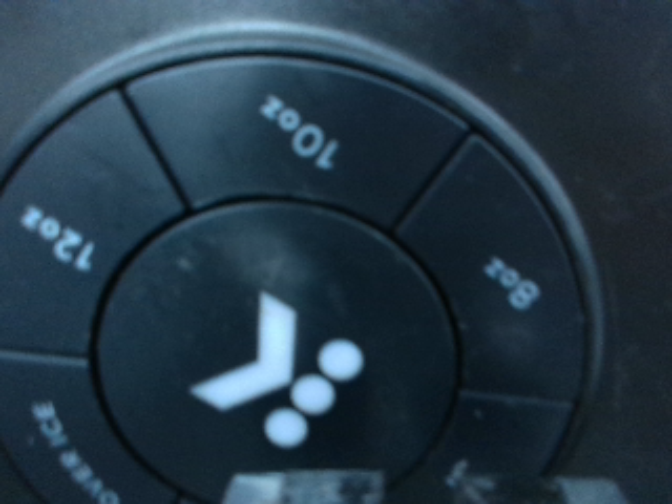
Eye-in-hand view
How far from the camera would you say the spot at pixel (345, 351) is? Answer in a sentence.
The depth is 2.7 in.

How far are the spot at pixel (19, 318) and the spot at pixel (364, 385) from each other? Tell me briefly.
Around 1.4 in.

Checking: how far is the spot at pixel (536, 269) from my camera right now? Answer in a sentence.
It's roughly 2.6 in from the lens.

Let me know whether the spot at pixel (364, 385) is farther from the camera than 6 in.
No.

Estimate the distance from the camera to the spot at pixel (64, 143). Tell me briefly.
Estimated at 2.4 in.

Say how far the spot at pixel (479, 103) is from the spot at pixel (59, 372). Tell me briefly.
Approximately 2.0 in.

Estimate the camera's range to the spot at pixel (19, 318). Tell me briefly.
Roughly 2.6 in from the viewpoint.

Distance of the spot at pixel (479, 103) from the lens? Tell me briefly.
Somewhere near 2.4 in.

